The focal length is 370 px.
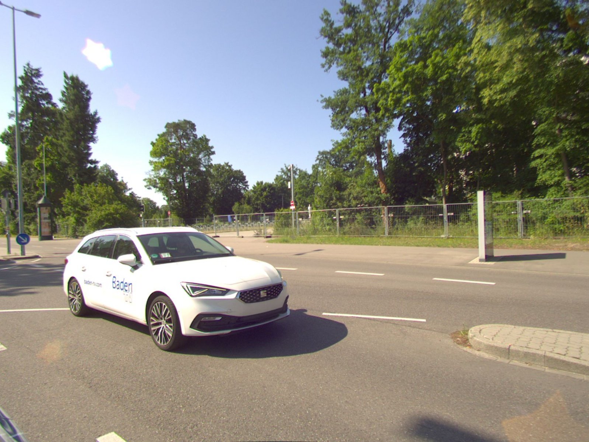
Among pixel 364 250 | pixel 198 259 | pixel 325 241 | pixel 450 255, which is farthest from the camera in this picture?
pixel 325 241

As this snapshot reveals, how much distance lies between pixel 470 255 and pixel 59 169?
64237 millimetres

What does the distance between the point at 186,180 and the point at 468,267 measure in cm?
6238

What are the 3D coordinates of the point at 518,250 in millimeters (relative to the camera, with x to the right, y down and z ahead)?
(9011, 1158, 15257)

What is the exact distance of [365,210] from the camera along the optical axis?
26997 mm

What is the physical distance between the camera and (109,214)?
42989 mm

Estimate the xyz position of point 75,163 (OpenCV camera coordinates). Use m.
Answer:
(-33.32, -8.50, 54.29)

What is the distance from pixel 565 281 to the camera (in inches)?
363

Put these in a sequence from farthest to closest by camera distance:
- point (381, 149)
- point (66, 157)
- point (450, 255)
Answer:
1. point (66, 157)
2. point (381, 149)
3. point (450, 255)

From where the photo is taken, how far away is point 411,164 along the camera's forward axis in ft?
85.1

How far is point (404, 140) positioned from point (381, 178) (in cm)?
339

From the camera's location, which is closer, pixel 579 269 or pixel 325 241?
pixel 579 269

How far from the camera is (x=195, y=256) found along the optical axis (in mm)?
5641

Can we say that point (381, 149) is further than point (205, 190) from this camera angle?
No

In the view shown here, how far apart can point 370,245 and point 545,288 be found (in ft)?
38.9

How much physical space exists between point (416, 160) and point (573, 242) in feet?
35.1

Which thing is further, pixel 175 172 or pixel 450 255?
pixel 175 172

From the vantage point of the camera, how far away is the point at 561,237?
18.0m

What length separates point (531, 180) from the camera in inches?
853

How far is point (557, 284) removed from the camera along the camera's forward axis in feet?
28.7

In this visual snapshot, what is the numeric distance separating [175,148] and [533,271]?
67.4 m

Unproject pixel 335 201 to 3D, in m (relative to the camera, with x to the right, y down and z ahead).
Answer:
(2.93, -1.36, 26.76)

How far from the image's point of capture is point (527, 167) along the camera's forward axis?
70.1 feet
